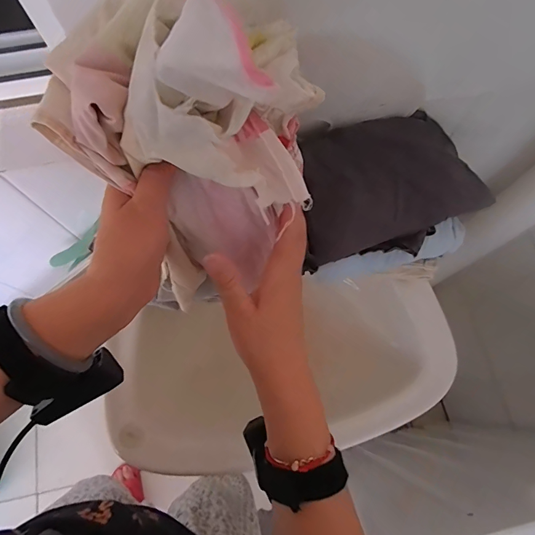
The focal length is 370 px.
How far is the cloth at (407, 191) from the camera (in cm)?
45.0
